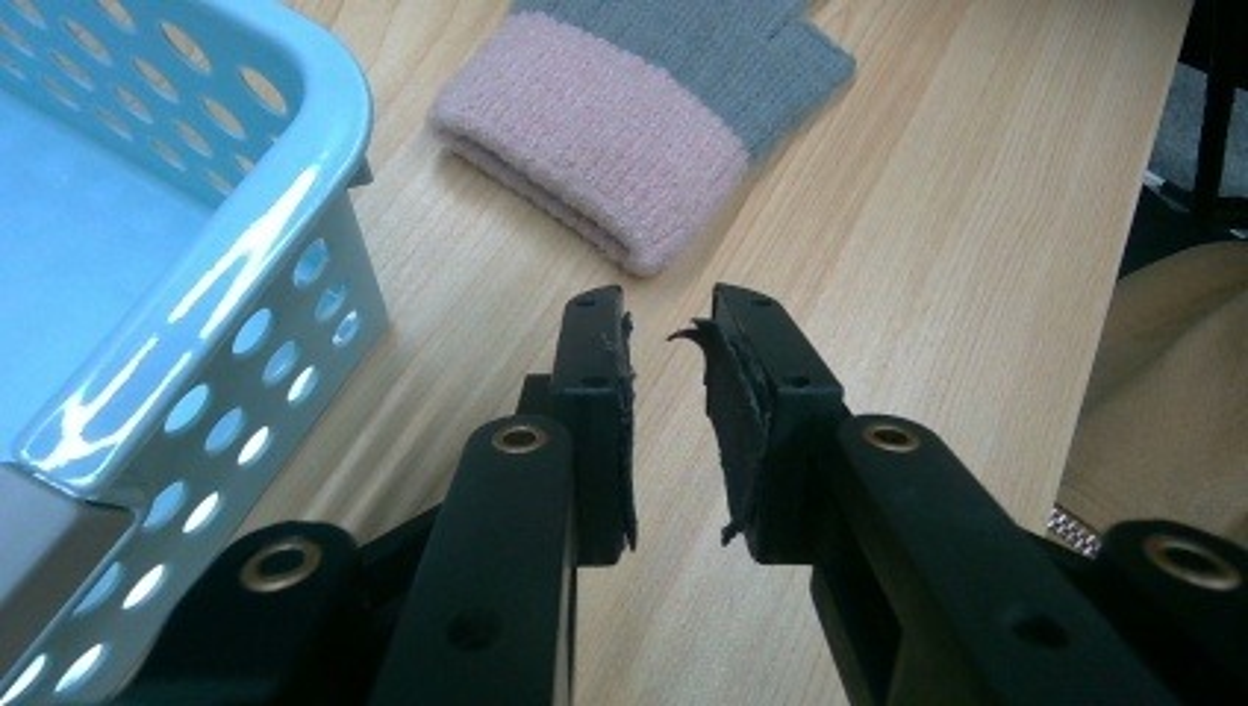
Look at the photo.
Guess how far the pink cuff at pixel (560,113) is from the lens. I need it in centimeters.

17.2 cm.

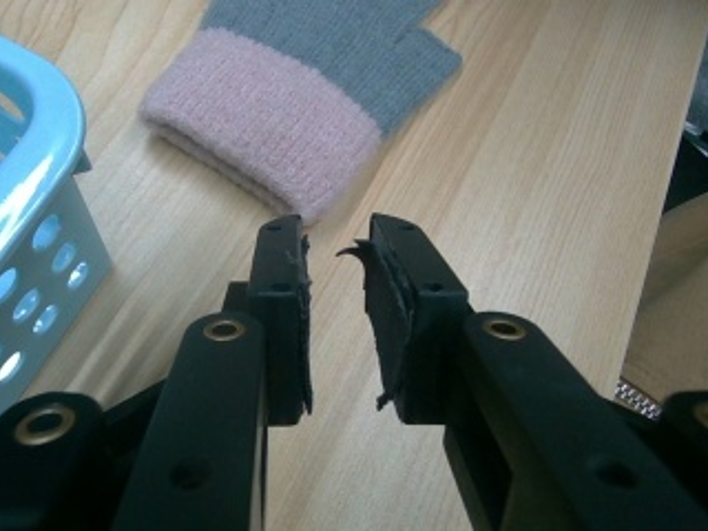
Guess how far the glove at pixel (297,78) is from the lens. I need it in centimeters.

18.2 cm.

